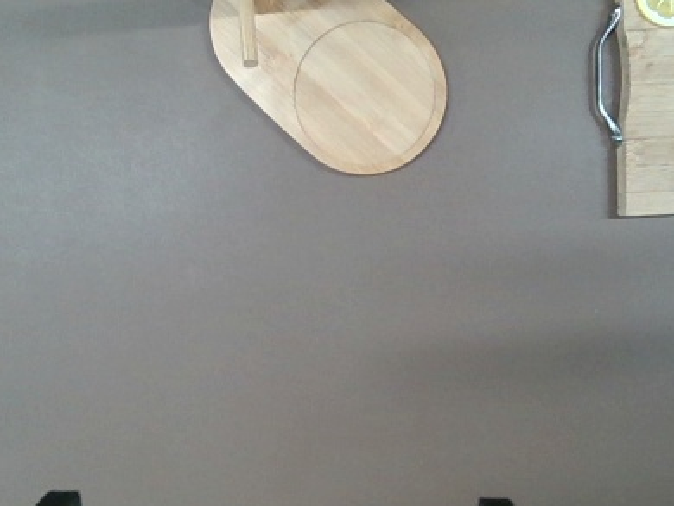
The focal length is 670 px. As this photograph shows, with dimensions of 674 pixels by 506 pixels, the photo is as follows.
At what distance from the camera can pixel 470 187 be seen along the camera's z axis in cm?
58.8

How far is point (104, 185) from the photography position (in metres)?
0.58

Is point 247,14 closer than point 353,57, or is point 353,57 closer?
point 247,14

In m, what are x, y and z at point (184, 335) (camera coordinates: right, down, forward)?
(-0.136, 0.074, 0.588)

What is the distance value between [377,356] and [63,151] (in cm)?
32.7

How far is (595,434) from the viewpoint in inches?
23.76

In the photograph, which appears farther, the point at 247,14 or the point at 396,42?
the point at 396,42

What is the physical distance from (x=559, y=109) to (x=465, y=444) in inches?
12.07

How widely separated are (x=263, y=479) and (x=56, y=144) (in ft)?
1.14

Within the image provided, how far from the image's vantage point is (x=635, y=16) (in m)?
0.56

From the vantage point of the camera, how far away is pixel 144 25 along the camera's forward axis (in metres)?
0.57

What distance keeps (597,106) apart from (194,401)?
0.44 meters

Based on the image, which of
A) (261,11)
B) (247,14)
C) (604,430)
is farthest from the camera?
(604,430)

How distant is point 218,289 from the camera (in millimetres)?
587

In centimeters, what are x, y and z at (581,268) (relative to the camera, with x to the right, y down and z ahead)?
(21.5, 1.4, 59.5)

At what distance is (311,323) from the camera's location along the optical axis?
59.1 cm

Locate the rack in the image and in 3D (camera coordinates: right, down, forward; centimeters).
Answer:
[343, 76], at (0.5, -14.7, 56.9)

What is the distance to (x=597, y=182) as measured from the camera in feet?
1.94
